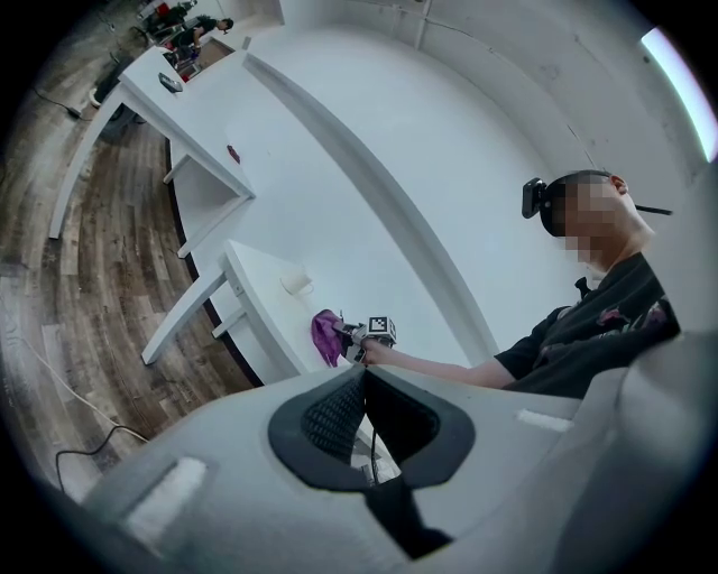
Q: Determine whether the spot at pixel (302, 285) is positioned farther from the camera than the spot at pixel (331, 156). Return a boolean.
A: false
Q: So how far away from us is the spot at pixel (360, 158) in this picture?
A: 96 cm
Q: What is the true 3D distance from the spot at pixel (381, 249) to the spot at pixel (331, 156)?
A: 73 cm
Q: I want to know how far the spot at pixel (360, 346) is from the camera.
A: 46 cm
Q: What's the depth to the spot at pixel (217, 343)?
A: 85 cm
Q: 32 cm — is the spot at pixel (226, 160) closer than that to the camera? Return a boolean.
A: false
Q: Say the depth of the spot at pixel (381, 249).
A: 98 cm
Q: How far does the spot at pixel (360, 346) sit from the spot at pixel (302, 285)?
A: 30 cm
